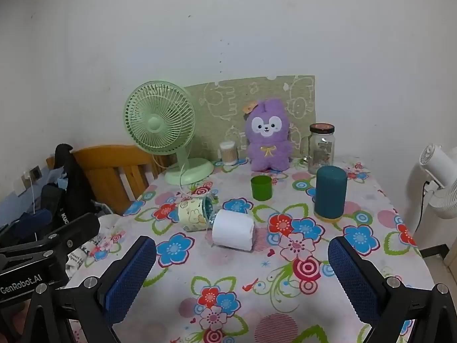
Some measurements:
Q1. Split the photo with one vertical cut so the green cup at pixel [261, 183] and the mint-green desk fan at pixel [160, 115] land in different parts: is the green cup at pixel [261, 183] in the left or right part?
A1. right

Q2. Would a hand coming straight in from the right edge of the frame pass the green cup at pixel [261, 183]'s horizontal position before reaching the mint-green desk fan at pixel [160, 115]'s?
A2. yes

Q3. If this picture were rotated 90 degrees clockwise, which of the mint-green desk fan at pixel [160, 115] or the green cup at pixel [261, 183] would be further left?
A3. the green cup

